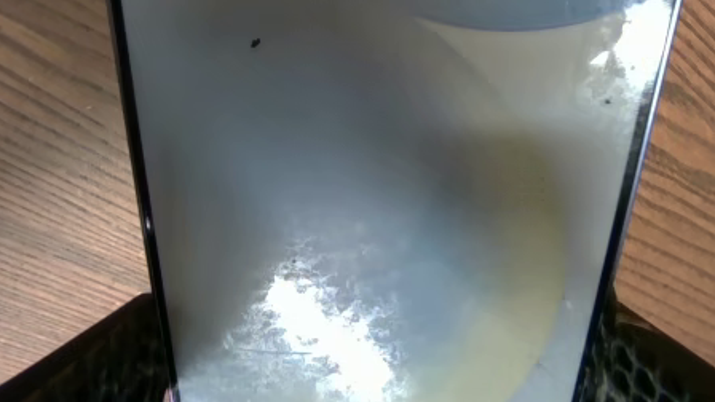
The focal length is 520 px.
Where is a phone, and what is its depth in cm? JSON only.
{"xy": [395, 13], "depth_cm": 6.6}
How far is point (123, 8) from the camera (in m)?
0.069
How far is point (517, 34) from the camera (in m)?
0.067
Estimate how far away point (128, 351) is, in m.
0.077
